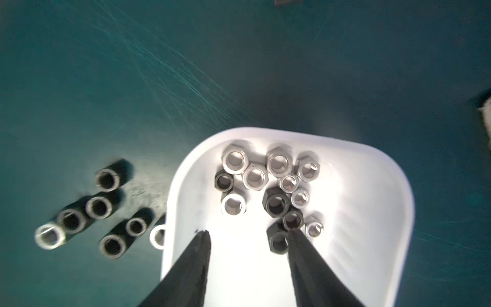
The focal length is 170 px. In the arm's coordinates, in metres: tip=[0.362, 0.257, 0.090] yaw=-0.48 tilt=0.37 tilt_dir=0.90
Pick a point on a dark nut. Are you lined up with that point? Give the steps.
Dark nut: pixel (224, 179)
Spot straight below the gripper: (240, 200)
Error right in the picture ≈ -0.016 m
Error up in the picture ≈ 0.018 m
Picture right, in the arm's axes = (cos(yaw), sin(yaw)) = (cos(-0.48), sin(-0.48)) = (0.887, -0.462)
Picture up, in the arm's axes = (-sin(yaw), cos(yaw)) = (0.462, 0.887)
Move = error right × picture right + error up × picture up = -0.016 × (0.887, -0.462) + 0.018 × (0.462, 0.887) = (-0.006, 0.023) m
Target = tip + move = (0.362, 0.257) + (-0.006, 0.023) = (0.356, 0.280) m
Length of the move = √((-0.006)² + 0.023²) = 0.024 m
Lined up (within 0.02 m)? 0.024 ≥ 0.02, so no
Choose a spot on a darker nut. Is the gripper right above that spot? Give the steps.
Darker nut: pixel (277, 204)
Spot straight below the gripper: (240, 200)
Error right in the picture ≈ 0.037 m
Error up in the picture ≈ -0.007 m
Picture right, in the arm's axes = (cos(yaw), sin(yaw)) = (cos(-0.48), sin(-0.48)) = (0.887, -0.462)
Picture up, in the arm's axes = (-sin(yaw), cos(yaw)) = (0.462, 0.887)
Move = error right × picture right + error up × picture up = 0.037 × (0.887, -0.462) + (-0.007) × (0.462, 0.887) = (0.030, -0.023) m
Target = tip + move = (0.362, 0.257) + (0.030, -0.023) = (0.392, 0.234) m
Length of the move = √(0.030² + (-0.023)²) = 0.038 m
Lined up (within 0.02 m)? 0.038 ≥ 0.02, so no
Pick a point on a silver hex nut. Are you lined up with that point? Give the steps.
Silver hex nut: pixel (254, 178)
Spot straight below the gripper: (240, 200)
Error right in the picture ≈ 0.014 m
Error up in the picture ≈ 0.019 m
Picture right, in the arm's axes = (cos(yaw), sin(yaw)) = (cos(-0.48), sin(-0.48)) = (0.887, -0.462)
Picture up, in the arm's axes = (-sin(yaw), cos(yaw)) = (0.462, 0.887)
Move = error right × picture right + error up × picture up = 0.014 × (0.887, -0.462) + 0.019 × (0.462, 0.887) = (0.021, 0.010) m
Target = tip + move = (0.362, 0.257) + (0.021, 0.010) = (0.383, 0.267) m
Length of the move = √(0.021² + 0.010²) = 0.023 m
Lined up (within 0.02 m)? 0.023 ≥ 0.02, so no
